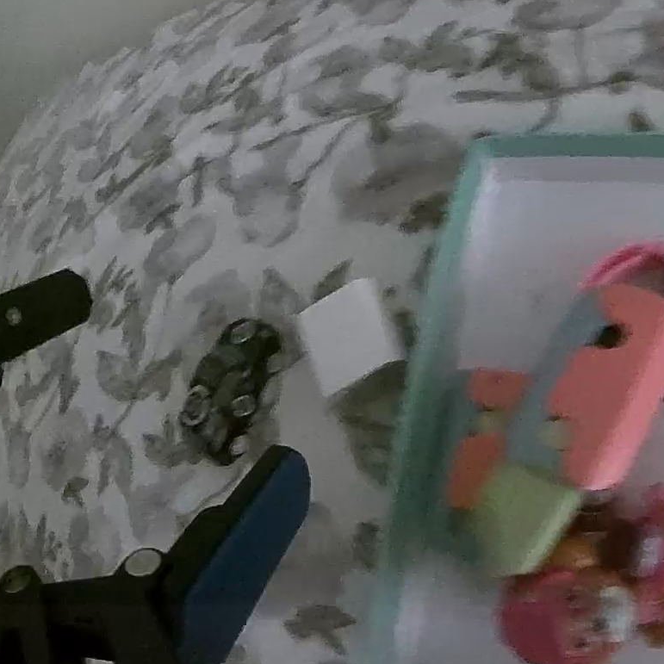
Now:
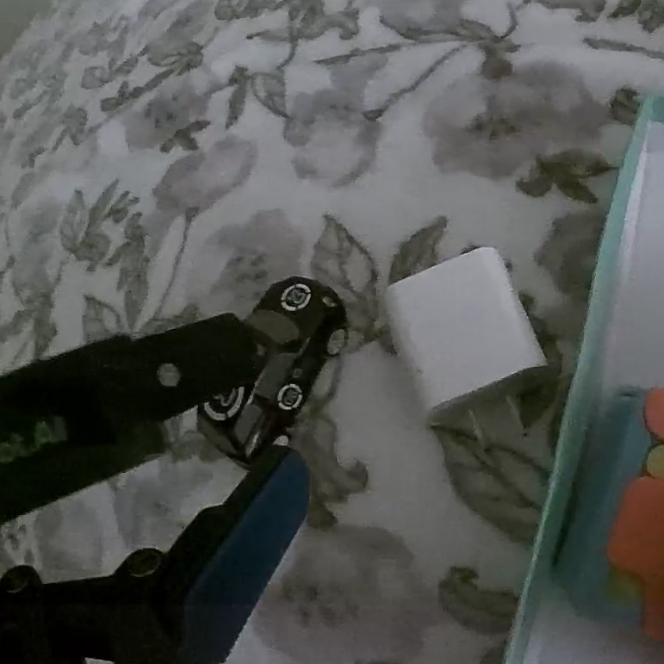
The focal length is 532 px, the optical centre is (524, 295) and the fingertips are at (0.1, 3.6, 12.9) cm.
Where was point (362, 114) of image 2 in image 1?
[288, 186]
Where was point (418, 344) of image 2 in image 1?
[316, 355]
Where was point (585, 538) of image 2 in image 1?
[432, 489]
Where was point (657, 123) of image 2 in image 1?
[497, 159]
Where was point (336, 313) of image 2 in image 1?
[271, 340]
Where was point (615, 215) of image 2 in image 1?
[446, 240]
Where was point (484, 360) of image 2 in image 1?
[358, 361]
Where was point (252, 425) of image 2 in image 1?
[215, 428]
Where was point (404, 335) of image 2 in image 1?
[309, 351]
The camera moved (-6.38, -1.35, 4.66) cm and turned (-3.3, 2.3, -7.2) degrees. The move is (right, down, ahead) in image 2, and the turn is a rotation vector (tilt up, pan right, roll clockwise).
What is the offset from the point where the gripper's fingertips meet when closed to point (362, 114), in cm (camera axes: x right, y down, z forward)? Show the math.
In image 1: (288, 186)
Lens distortion: too large to triangulate
Depth: about 22.7 cm
Right of the camera: about -7.5 cm
Down from the camera: about -8.3 cm
Offset = (right, down, depth) - fingertips = (-7.5, -8.3, 22.7) - (0.1, 3.6, 12.9) = (-7.6, -11.9, 9.8) cm
Is that point where the fingertips would close? no
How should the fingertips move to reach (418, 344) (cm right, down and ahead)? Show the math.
In image 1: (316, 355)
Lens distortion: too large to triangulate
Depth: about 15.5 cm
Right of the camera = (x - centre x) * depth / focal length = (418 - 524) * 15.5 / 532 = -3.1 cm
Down from the camera = (y - centre y) * depth / focal length = (344 - 295) * 15.5 / 532 = 1.4 cm
Offset = (right, down, depth) - fingertips = (-3.1, 1.4, 15.5) - (0.1, 3.6, 12.9) = (-3.2, -2.2, 2.6) cm
Is that point where the fingertips would close? no
